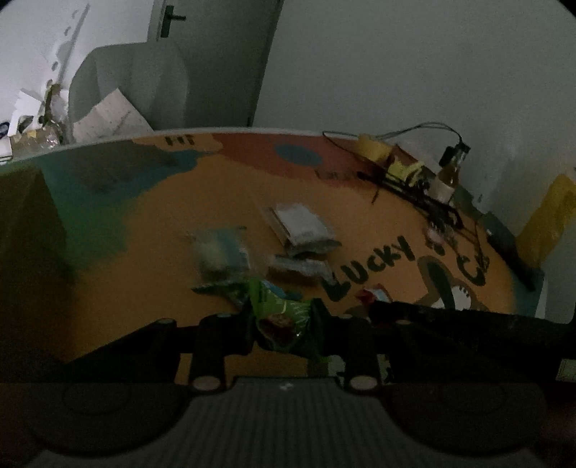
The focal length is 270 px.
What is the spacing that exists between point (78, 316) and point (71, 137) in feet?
2.783

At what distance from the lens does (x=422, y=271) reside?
12.32 inches

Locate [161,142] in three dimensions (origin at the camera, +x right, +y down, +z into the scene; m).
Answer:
(-0.211, -0.169, 0.406)

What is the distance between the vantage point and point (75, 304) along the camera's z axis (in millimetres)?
170

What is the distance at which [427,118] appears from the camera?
30.30 inches

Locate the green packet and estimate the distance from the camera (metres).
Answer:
[283,317], 0.131 metres

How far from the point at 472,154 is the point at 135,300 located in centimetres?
91.0

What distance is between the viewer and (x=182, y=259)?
0.780 ft

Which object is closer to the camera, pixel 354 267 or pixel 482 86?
pixel 354 267

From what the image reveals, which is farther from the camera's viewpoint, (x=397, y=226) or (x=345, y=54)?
(x=345, y=54)

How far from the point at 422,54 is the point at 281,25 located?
1175mm

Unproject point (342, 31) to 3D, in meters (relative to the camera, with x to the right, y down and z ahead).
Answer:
(0.284, -1.024, 0.994)

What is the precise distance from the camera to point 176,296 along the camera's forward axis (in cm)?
20.8

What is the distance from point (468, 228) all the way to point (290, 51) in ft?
5.006

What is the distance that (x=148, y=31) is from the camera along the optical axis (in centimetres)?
112.2

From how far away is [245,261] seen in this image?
0.749ft

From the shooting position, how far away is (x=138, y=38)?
3.697 ft

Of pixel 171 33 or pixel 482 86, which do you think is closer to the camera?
pixel 482 86
